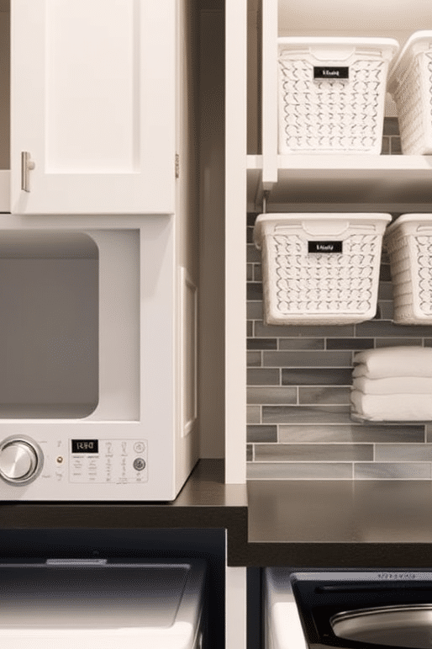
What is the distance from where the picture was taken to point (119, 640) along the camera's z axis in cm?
143

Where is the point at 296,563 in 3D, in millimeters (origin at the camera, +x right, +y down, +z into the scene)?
(128, 382, 1446)

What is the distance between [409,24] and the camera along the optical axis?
2.32 m

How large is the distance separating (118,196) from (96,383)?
668 mm

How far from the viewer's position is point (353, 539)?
4.77 ft

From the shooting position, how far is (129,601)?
164 cm

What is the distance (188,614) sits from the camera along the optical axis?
5.13 feet

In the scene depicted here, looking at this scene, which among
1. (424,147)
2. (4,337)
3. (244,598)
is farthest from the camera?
(4,337)

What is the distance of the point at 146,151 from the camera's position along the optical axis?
1.68 m

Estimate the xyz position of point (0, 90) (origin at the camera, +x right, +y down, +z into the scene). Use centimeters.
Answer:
(-51, -54, 230)

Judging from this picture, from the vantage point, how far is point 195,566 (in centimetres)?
192

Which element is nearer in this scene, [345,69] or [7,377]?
[345,69]

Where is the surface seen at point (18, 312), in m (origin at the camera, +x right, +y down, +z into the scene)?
(-0.46, -0.02, 2.22)

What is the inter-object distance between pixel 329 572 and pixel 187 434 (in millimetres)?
433

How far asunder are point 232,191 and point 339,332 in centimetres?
60

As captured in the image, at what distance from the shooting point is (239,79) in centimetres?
183

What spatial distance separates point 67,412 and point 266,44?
2.61ft

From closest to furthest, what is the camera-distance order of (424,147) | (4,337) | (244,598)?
(244,598) < (424,147) < (4,337)

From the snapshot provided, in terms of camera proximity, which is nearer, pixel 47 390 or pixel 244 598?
pixel 244 598

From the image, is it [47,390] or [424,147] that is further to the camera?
[47,390]

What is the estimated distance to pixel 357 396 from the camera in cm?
217

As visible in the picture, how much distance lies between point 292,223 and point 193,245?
387 mm

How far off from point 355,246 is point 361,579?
0.66 meters
